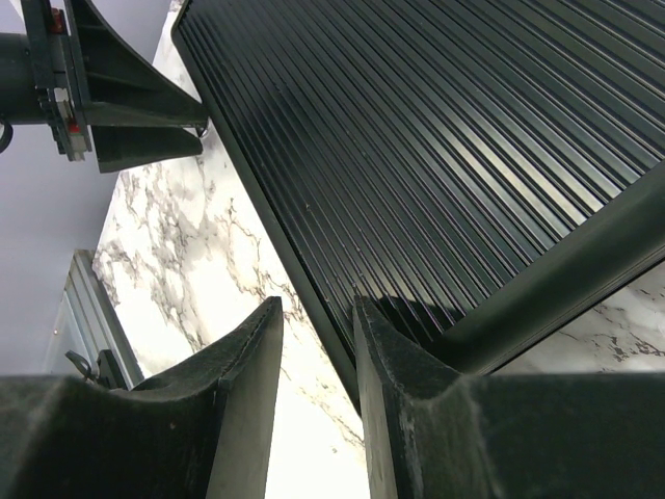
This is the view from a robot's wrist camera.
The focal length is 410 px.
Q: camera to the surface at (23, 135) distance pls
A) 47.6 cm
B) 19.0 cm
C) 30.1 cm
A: A)
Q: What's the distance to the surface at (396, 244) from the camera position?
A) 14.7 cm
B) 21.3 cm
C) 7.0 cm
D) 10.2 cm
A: A)
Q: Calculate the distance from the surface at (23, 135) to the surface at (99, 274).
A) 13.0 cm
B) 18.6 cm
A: B)
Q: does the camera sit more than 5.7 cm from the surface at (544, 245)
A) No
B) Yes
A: B)
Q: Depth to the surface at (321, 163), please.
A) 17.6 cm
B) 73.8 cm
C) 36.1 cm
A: A)
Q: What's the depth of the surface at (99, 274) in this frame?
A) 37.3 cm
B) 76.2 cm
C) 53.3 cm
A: C)
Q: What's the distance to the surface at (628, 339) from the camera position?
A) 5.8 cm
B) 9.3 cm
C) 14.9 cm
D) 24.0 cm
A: C)
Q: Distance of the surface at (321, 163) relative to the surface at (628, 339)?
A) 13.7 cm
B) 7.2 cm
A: A)
